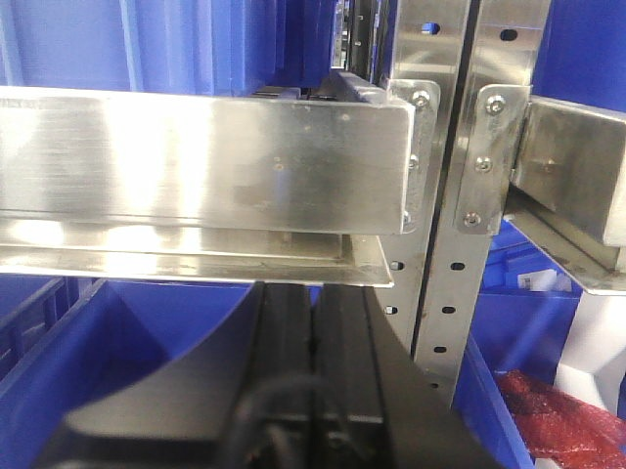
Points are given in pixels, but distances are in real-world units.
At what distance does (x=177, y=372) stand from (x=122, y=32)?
0.749 feet

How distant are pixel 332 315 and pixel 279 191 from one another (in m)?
0.159

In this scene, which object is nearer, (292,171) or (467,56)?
(292,171)

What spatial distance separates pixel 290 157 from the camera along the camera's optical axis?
0.800ft

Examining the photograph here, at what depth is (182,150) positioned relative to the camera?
241 millimetres

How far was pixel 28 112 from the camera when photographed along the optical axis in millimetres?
234

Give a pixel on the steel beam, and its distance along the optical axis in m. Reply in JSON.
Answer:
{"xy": [206, 161], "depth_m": 0.243}

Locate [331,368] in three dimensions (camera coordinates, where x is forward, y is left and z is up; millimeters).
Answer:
(81, -5, -26)

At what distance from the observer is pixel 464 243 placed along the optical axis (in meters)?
0.415

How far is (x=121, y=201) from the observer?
252mm

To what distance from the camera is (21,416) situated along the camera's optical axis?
58.9cm

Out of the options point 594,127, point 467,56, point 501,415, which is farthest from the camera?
point 501,415

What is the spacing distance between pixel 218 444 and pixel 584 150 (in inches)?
12.20

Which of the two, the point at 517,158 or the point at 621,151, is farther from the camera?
the point at 517,158

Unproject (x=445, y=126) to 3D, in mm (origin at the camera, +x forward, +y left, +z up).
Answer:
(371, -110, 66)

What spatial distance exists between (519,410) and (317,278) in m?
0.754

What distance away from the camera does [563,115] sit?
0.327 meters

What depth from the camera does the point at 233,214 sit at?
0.255 m
